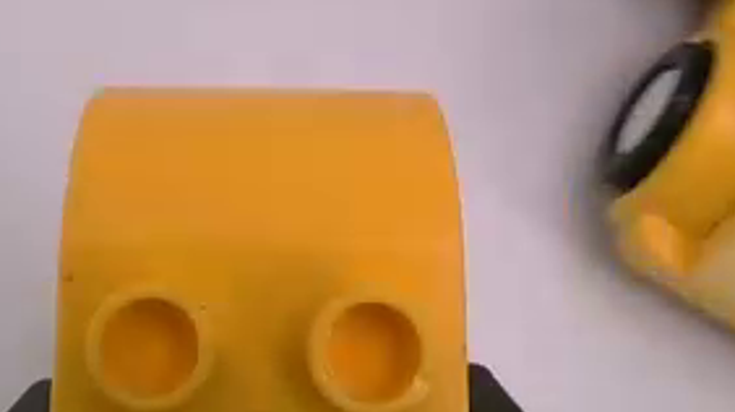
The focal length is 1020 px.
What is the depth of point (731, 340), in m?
0.17
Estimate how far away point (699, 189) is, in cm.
15.0
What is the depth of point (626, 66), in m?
0.18
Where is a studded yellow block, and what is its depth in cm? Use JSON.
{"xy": [261, 397], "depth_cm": 7.7}
